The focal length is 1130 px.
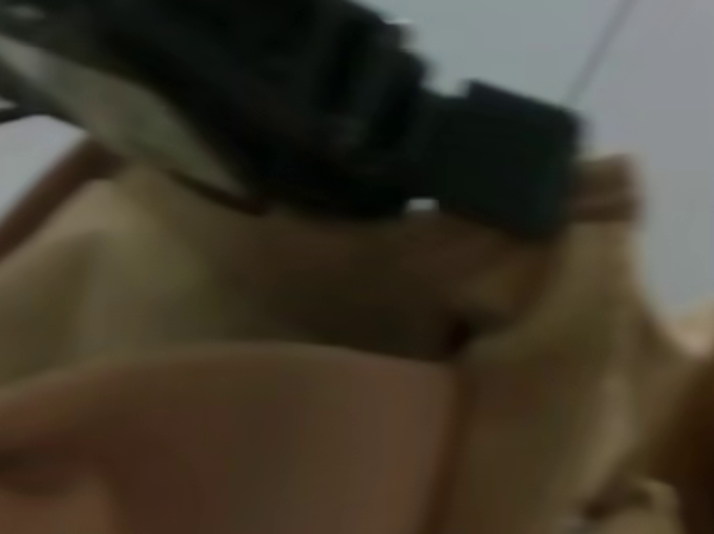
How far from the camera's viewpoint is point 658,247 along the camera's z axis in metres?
0.572

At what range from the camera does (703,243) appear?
56.2 centimetres

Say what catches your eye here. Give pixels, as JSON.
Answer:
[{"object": "bag", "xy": [221, 465]}]

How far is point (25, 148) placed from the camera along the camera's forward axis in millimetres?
766

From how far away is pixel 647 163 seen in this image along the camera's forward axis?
58.8 centimetres

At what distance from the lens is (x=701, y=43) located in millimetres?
594

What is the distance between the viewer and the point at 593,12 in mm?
629

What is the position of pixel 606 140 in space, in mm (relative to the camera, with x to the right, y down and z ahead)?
(133, -67, 602)

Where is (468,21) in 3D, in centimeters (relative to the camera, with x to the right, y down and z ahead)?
(6.5, -14.5, 66.6)

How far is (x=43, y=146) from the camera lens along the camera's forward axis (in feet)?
2.494

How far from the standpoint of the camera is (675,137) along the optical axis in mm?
585
